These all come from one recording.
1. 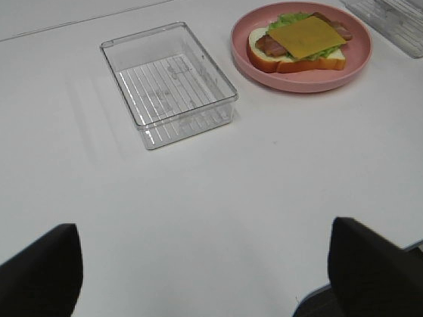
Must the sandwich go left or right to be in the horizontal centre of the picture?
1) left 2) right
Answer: 1
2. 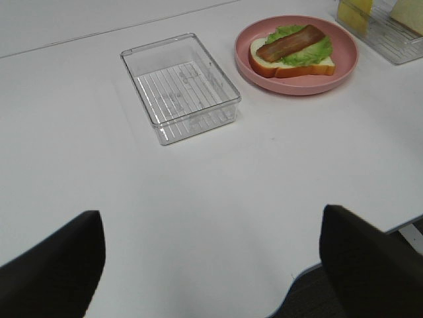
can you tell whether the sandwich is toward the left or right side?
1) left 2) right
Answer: 2
